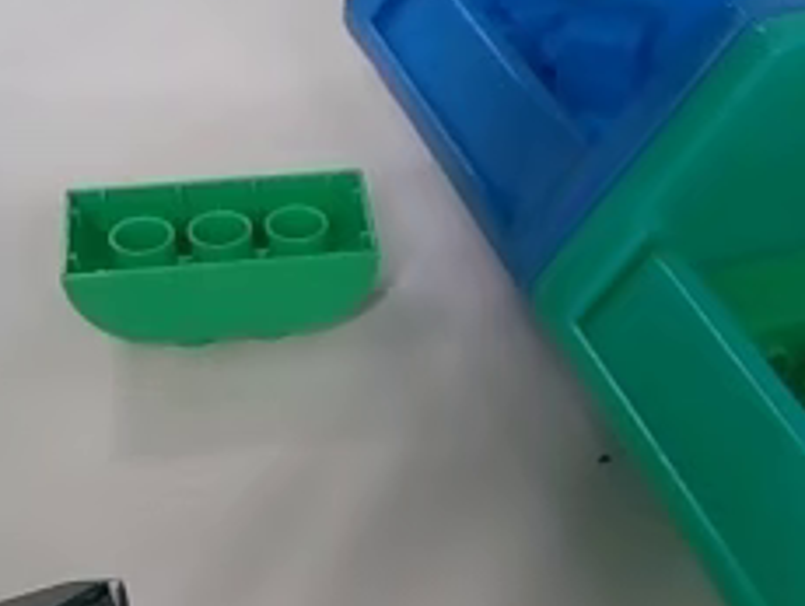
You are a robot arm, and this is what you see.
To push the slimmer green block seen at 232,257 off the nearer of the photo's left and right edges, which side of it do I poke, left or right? right
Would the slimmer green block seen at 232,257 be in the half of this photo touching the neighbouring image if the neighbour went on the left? yes
